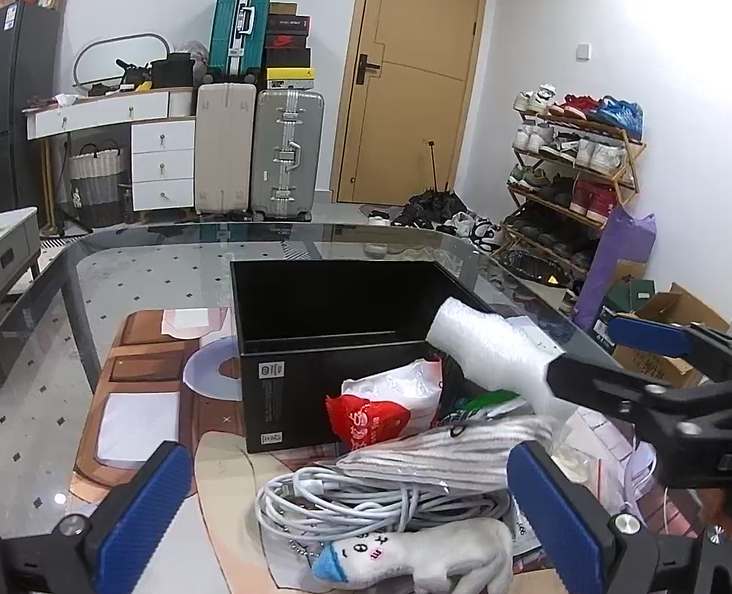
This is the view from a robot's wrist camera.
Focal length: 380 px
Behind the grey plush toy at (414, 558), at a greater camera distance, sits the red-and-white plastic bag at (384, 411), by 4.5 cm.
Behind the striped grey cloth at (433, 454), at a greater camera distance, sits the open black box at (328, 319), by 16.6 cm.
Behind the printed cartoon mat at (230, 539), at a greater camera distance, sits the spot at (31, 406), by 5.3 cm.
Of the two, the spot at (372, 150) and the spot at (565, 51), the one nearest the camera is the spot at (565, 51).
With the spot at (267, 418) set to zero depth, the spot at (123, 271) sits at 24.1 cm.
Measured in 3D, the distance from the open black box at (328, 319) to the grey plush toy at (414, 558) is 21.4 cm.
